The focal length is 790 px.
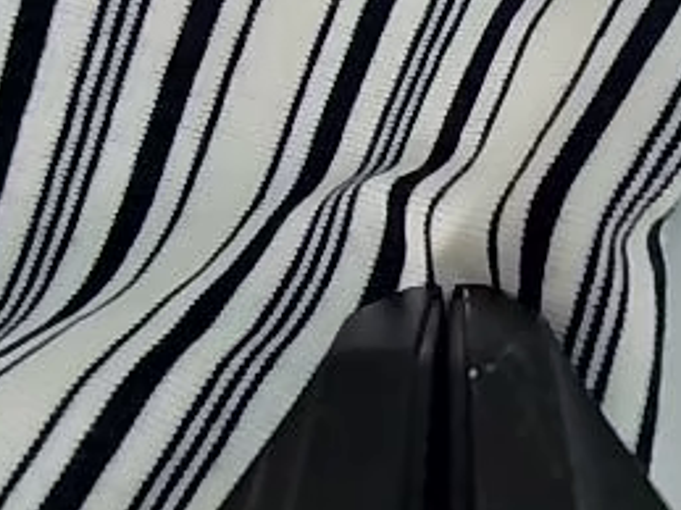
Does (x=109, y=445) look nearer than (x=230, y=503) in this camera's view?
No

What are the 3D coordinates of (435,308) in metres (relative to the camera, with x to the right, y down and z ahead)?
(0.010, 0.005, 0.079)

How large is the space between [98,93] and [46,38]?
10 mm

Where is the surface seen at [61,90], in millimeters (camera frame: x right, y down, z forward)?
(-39, -23, 121)

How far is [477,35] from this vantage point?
11.1cm

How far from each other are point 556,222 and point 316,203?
0.033 meters

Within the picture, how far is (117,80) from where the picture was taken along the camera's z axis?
0.122 metres

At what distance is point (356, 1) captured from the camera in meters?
0.119

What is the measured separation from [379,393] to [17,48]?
0.266 feet

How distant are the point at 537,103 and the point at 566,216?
0.016 m

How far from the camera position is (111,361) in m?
0.105

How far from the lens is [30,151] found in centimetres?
12.1

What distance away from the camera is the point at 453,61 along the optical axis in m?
0.112

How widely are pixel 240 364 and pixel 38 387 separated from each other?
0.080 feet

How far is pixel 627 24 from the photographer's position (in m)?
0.104

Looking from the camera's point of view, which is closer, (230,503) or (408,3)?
(230,503)

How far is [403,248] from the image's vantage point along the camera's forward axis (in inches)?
3.89

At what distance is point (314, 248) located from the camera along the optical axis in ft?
0.347

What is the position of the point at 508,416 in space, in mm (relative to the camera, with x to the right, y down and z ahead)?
(14, 13, 64)

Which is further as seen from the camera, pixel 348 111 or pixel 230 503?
pixel 348 111
